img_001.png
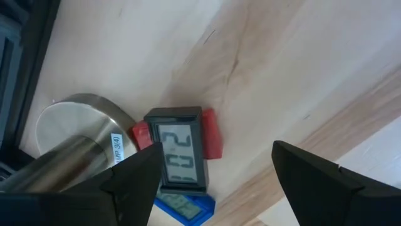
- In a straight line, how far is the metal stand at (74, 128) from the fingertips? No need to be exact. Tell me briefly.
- Straight-line range from the fingertips to the metal stand at (74, 128): 13 centimeters.
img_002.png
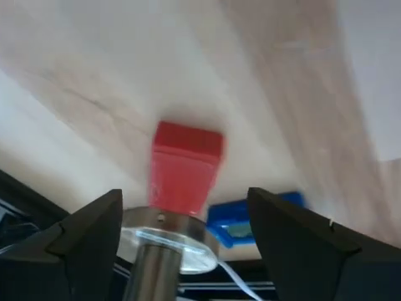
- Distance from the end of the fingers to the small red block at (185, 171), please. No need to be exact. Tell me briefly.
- Measured at the fingertips, my distance to the small red block at (185, 171) is 4 centimeters.
